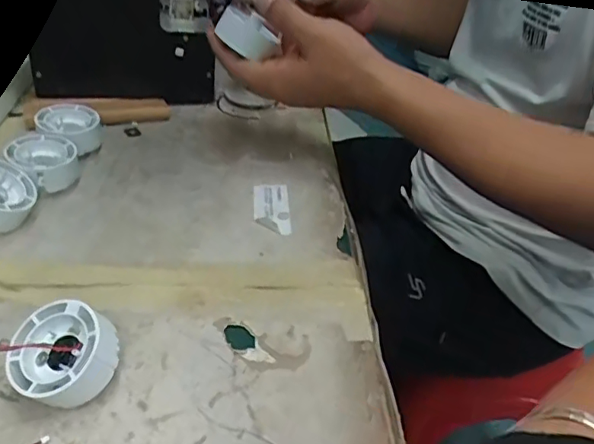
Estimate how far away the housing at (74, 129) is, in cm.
50.1
